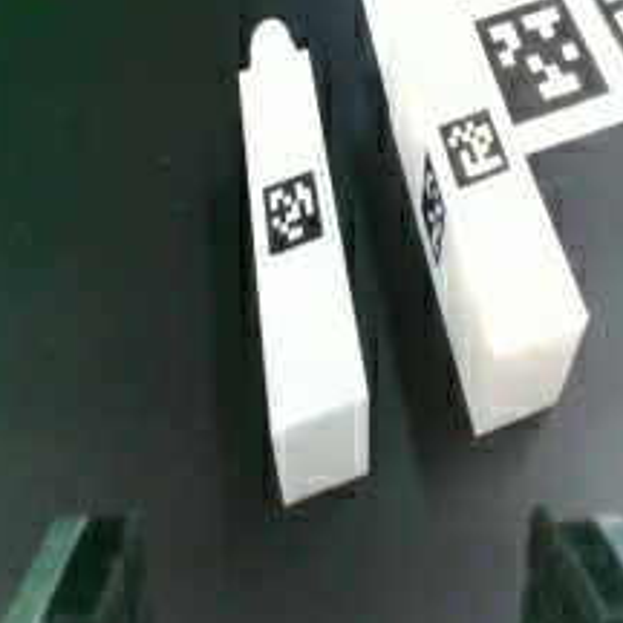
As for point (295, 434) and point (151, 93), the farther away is point (151, 93).
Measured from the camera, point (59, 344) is 19.3 centimeters away.
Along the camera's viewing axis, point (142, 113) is 24.0 centimeters out.
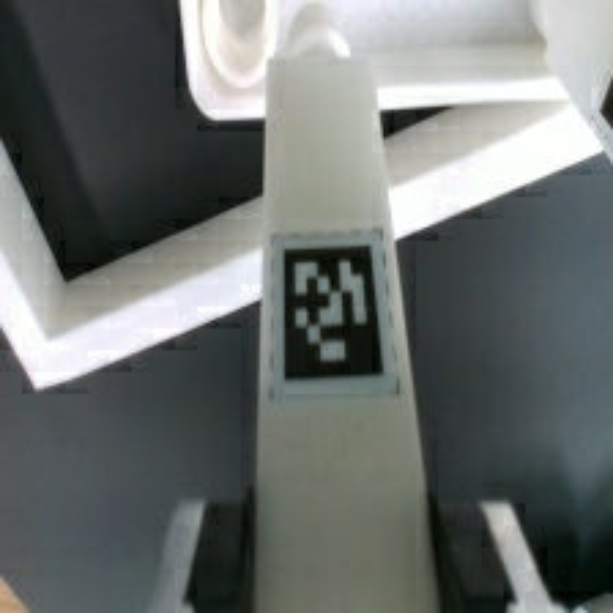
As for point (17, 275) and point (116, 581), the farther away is point (116, 581).
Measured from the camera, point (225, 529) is 7.4 centimeters away.
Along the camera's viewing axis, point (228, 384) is 31.9 centimeters out.
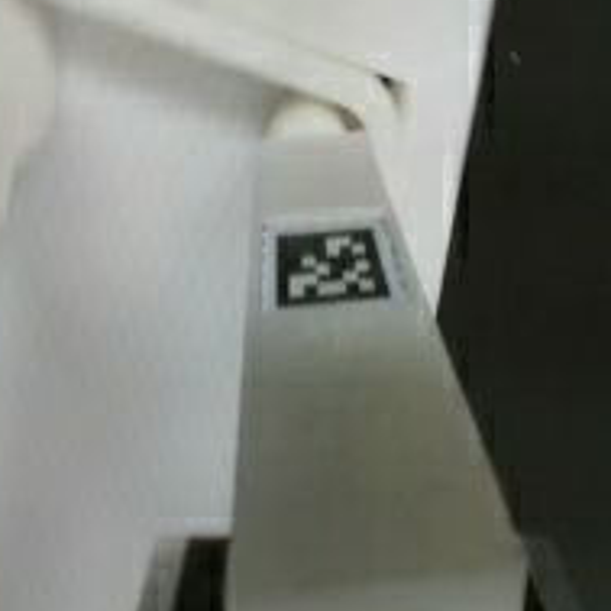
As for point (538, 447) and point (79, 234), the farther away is point (538, 447).
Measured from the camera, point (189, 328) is 19.4 centimeters away.
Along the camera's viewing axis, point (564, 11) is 18.1 centimeters out.
